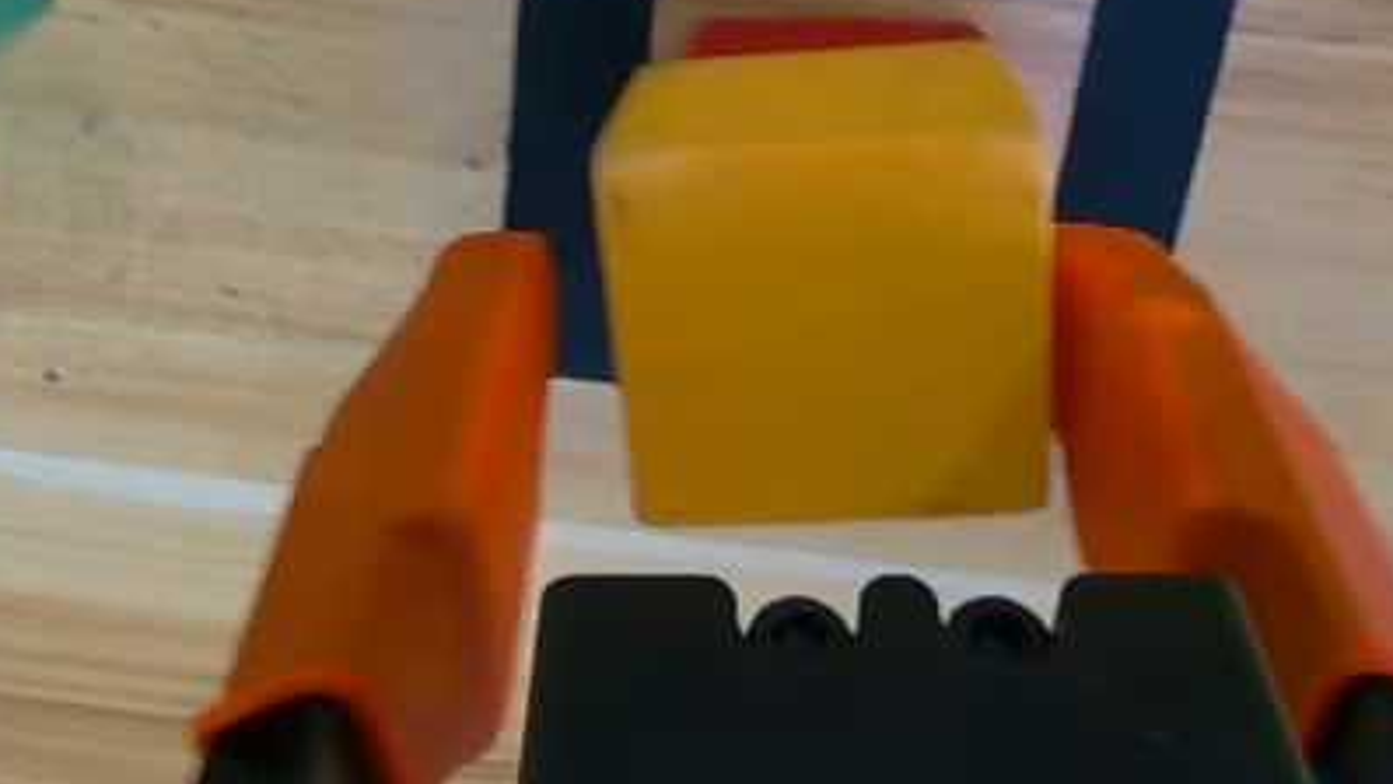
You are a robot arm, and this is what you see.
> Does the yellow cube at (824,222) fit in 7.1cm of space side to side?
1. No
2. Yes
2. Yes
